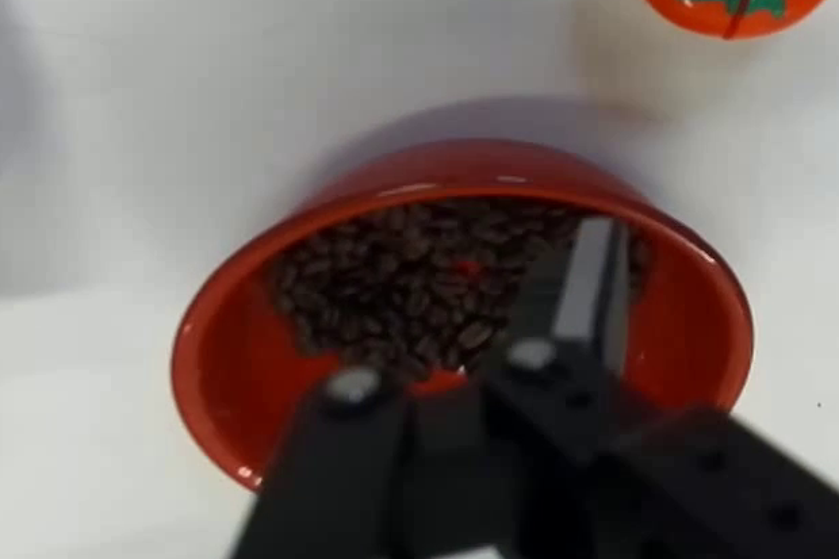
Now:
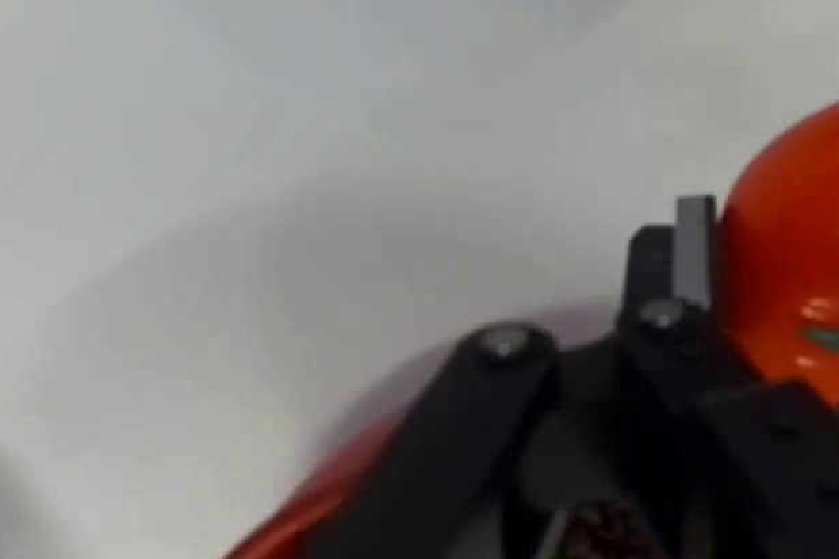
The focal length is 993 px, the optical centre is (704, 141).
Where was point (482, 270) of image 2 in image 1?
[537, 46]
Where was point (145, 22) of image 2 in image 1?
out of view
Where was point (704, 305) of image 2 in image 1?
on the gripper
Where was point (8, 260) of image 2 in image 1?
out of view
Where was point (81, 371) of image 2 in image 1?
[156, 17]
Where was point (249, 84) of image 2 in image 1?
out of view
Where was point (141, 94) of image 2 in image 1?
out of view
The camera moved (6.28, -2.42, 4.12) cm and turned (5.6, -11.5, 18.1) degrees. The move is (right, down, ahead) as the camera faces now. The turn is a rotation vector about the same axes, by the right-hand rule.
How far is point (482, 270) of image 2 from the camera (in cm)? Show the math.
In image 1: (537, 46)
Lens distortion: small
Without the rotation = (537, 46) rotated by (-5.6, 11.5, -18.1) degrees = (729, 167)
Disparity in x = 729 - 482 = 247 px
Pixels from centre = 729 - 704 = 25 px
Depth = (focal length · move right - pixels from centre · move ahead) / disparity = (993 · 6.28 - 25 · 4.12) / 247 = (6236.04 - 103) / 247 = 6133.04 / 247 = 24.8 cm
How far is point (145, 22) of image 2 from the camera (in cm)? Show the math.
In image 1: out of view, so can't triangulate
Depth by eye ≈ 20.2 cm
